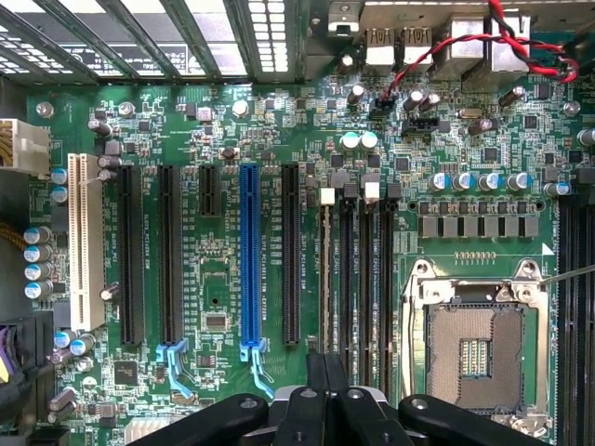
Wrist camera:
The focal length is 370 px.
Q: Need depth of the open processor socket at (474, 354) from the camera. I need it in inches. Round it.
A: 8 in
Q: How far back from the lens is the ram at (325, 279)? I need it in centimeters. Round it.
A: 19 cm
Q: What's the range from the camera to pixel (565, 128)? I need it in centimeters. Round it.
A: 19 cm
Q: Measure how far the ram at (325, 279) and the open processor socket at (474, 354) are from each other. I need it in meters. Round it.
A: 0.09 m
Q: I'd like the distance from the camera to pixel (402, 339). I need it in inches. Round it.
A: 8 in
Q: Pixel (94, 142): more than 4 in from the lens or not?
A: yes
